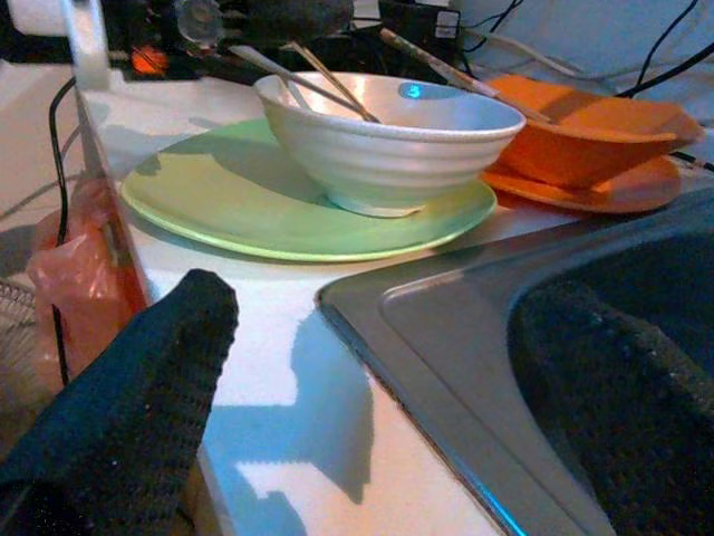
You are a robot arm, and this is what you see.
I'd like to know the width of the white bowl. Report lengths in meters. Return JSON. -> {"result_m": 0.119}
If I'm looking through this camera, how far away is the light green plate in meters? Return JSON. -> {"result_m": 0.285}
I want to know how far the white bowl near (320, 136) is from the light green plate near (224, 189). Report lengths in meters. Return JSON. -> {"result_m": 0.097}
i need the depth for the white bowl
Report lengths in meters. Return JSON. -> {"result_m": 0.215}
